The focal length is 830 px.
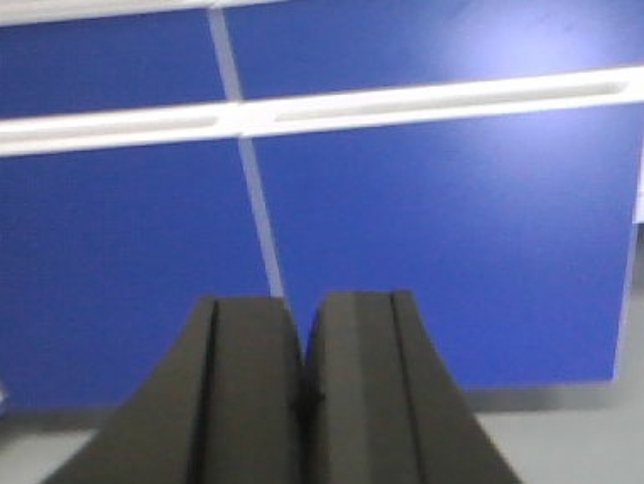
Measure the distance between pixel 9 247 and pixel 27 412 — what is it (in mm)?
393

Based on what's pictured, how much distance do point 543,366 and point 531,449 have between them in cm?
12.6

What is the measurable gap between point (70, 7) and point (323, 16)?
223 mm

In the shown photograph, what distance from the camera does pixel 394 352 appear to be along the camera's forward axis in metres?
0.10

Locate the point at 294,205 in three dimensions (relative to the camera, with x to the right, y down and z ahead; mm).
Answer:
(-27, -38, 867)

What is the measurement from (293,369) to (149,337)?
94.2cm

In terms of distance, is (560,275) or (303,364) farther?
(560,275)

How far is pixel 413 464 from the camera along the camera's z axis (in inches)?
3.33

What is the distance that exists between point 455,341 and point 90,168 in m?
0.47

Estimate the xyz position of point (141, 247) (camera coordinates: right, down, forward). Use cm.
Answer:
(-19.7, 0.6, 91.3)

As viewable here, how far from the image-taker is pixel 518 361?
3.417ft

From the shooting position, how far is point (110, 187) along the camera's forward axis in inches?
33.55

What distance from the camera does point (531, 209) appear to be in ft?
2.85

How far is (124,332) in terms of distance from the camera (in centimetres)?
101.2

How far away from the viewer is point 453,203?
862 mm

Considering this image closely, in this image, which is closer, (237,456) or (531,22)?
(237,456)

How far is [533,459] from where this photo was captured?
109.9cm

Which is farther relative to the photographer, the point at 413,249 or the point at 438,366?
the point at 413,249

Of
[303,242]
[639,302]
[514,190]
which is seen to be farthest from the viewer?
[639,302]

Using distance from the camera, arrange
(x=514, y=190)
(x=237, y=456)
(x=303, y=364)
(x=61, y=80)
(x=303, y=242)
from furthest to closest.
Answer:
(x=303, y=242) > (x=514, y=190) > (x=61, y=80) > (x=303, y=364) > (x=237, y=456)

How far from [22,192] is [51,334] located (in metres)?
0.23

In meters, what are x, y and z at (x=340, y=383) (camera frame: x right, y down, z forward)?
(0.002, 0.016, 0.097)

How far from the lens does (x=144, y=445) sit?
0.277 feet
